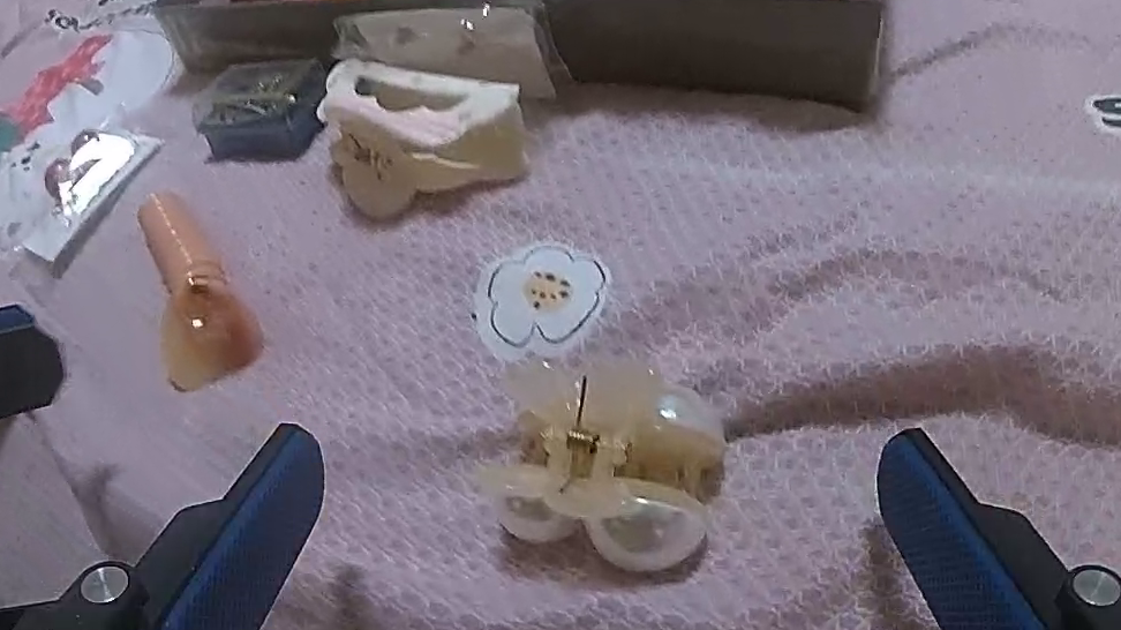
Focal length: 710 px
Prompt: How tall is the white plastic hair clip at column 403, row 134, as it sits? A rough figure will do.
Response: It stands 0.02 m high.

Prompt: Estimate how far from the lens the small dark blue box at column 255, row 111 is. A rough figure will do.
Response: I'd say 0.23 m.

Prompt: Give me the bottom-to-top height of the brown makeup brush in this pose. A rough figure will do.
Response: I'd say 0.02 m.

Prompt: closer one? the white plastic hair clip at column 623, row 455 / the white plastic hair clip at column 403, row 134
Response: The nearer one is the white plastic hair clip at column 623, row 455.

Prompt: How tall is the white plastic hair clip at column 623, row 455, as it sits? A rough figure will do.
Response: It stands 0.02 m high.

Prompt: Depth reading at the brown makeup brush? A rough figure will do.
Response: I'd say 0.18 m.

